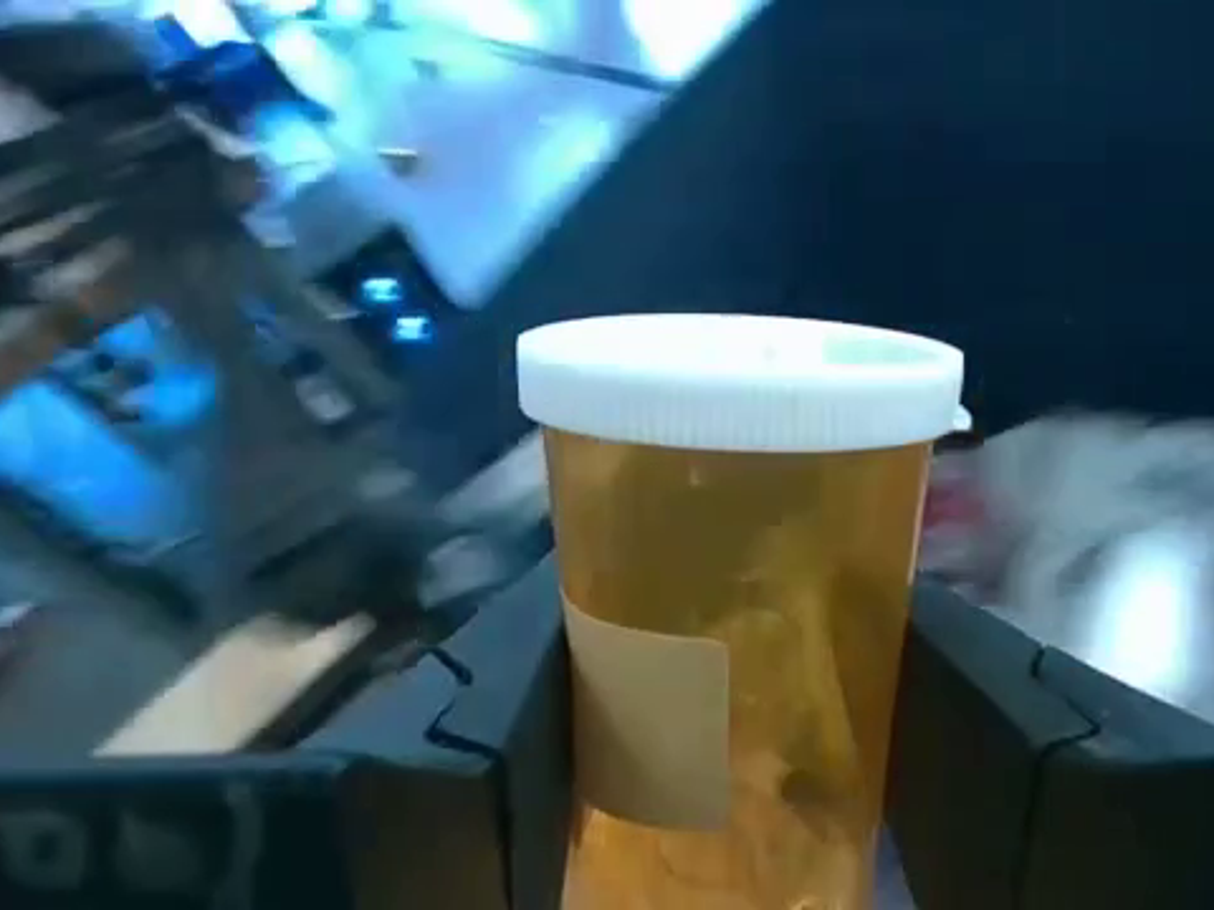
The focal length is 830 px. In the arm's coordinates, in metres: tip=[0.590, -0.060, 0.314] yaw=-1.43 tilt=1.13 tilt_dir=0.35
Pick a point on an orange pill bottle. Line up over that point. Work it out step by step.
Orange pill bottle: at (739, 607)
Spot straight below the gripper: (738, 595)
Offset right in the picture ≈ 0.010 m
Offset up in the picture ≈ -0.022 m
Picture right, in the arm's axes = (cos(yaw), sin(yaw)) = (cos(-1.43), sin(-1.43)) = (0.140, -0.990)
Picture up, in the arm's axes = (-sin(yaw), cos(yaw)) = (0.990, 0.140)
Move = offset right * picture right + offset up * picture up = 0.010 * (0.140, -0.990) + (-0.022) * (0.990, 0.140) = (-0.020, -0.013) m
Goal = tip + move = (0.590, -0.060) + (-0.020, -0.013) = (0.570, -0.073) m
Distance to move = sqrt((-0.020)^2 + (-0.013)^2) = 0.024 m
Already lined up (within 0.02 m)? 0.024 >= 0.02, so no
